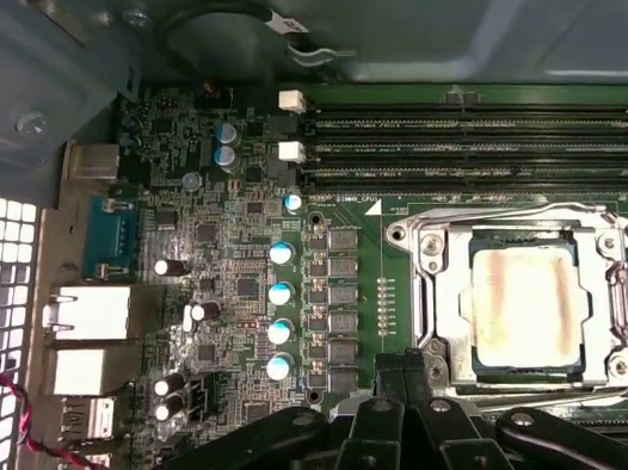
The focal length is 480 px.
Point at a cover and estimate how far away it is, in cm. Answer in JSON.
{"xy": [443, 309], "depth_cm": 17.6}
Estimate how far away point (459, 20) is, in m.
0.158
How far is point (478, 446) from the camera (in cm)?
8.6
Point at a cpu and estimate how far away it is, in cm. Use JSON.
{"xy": [527, 309], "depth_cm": 17.5}
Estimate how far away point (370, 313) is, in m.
0.181
